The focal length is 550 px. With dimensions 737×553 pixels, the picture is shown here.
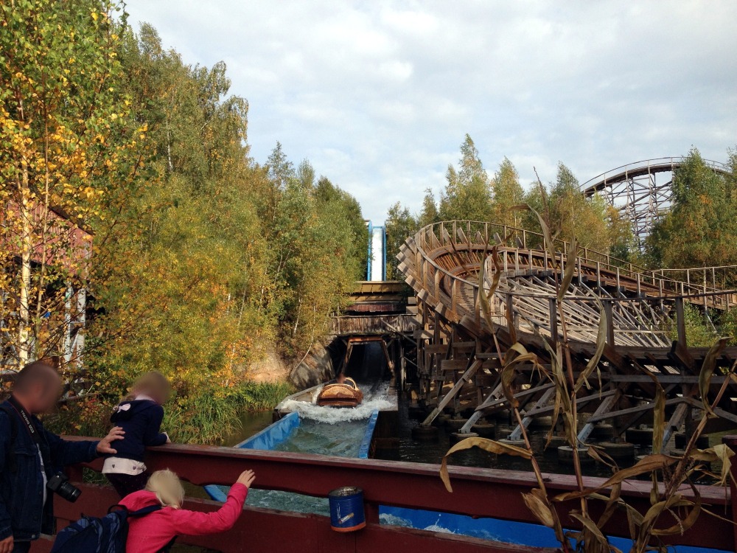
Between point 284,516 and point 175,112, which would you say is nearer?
point 284,516

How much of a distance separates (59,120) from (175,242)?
8.63 m

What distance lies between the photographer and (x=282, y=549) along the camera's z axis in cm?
248

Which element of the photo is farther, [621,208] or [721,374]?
[621,208]

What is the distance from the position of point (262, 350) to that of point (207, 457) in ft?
58.1

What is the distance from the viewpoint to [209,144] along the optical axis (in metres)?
24.1

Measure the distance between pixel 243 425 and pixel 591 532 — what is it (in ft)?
50.4

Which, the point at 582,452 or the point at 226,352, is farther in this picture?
the point at 226,352

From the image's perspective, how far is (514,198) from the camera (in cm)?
3653

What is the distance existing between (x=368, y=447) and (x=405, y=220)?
3940 centimetres

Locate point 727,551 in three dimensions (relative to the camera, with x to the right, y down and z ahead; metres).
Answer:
(1.19, 0.91, 1.83)

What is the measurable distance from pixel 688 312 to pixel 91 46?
14.1 metres

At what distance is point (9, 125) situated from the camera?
17.2 feet

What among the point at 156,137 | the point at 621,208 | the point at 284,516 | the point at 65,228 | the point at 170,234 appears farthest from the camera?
the point at 621,208

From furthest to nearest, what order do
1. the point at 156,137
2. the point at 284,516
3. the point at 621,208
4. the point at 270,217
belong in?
the point at 621,208 > the point at 270,217 > the point at 156,137 > the point at 284,516

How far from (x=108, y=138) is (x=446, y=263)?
15.2m

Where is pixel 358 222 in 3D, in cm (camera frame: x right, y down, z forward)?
(-88, -477, 4850)

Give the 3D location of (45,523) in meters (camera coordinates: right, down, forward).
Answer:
(-1.46, 1.12, 2.50)

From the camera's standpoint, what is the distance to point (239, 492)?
2.38m

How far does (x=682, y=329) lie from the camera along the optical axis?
8.38 metres

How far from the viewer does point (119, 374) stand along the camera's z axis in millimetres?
7535

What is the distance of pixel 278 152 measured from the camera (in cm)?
3622

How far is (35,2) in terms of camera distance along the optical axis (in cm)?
580
